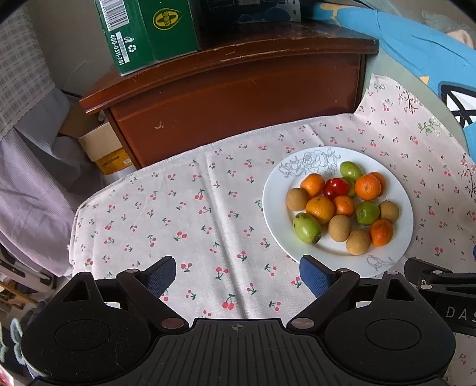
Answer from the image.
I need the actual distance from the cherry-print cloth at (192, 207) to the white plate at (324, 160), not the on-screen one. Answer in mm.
204 mm
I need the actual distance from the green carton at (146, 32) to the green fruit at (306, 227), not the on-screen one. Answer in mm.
302 mm
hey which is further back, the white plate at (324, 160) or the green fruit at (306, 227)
The white plate
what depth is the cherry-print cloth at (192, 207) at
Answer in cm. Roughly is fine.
30 cm
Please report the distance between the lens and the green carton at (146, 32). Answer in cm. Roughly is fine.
19 cm
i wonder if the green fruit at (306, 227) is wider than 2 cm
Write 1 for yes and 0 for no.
1
